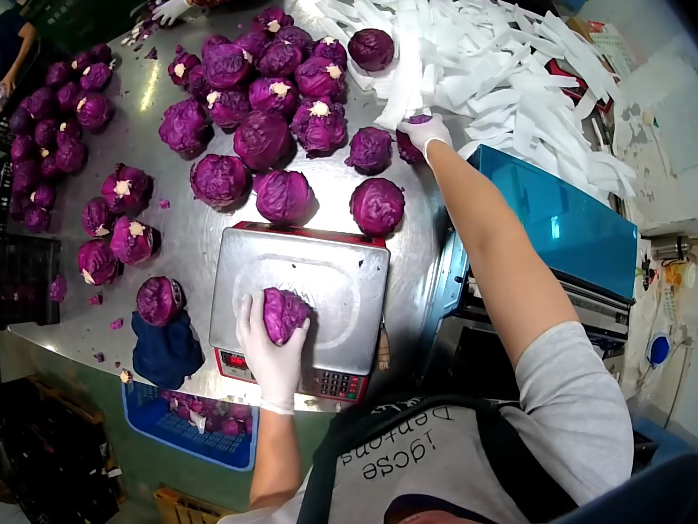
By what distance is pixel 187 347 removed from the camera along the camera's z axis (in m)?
0.54

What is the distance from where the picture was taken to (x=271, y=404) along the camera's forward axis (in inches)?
14.04

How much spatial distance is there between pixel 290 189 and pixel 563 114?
739mm

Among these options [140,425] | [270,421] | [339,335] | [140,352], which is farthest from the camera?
[140,425]

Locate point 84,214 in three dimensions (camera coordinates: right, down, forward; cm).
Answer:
(-63.9, -12.6, 47.6)

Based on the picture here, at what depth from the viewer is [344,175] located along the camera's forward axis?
0.59 meters

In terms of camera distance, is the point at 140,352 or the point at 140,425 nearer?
the point at 140,352

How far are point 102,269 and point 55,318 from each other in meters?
0.40

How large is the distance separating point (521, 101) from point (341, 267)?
1.933ft

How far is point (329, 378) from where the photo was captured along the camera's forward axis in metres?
0.50

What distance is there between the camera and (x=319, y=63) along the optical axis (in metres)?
0.50

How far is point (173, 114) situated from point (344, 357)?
0.61m

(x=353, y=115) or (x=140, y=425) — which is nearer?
(x=353, y=115)

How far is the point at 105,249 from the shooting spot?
0.50 metres

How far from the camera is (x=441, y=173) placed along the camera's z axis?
38.8 cm

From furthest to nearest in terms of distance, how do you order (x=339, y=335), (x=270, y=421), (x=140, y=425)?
(x=140, y=425) > (x=339, y=335) > (x=270, y=421)

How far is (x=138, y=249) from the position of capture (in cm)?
50.3

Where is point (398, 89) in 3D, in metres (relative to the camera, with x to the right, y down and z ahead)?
(0.122, -0.385, 0.561)

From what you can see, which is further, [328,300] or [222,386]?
[222,386]

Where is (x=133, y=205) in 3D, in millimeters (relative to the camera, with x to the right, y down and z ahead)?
(-492, -136, 519)

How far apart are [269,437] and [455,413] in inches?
10.22

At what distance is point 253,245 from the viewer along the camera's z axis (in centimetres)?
47.9

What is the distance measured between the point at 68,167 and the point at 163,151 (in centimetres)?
39.0
